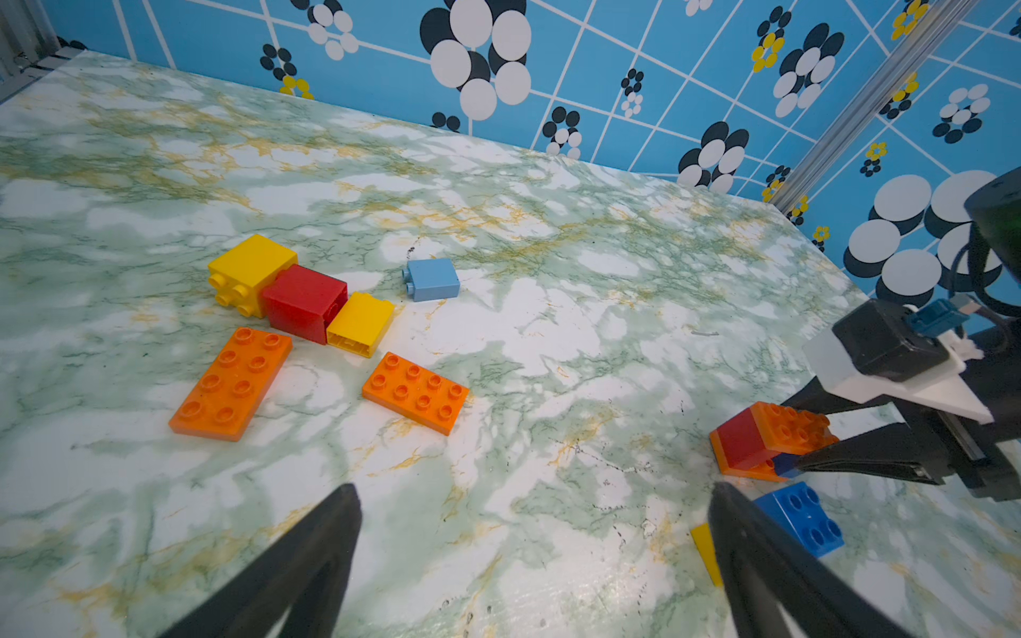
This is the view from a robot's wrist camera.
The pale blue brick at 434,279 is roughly 1.8 in across.
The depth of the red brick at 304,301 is 9.4 in.
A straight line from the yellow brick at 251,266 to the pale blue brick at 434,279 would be 5.0 in long.
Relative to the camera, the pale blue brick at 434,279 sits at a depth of 12.1 in.
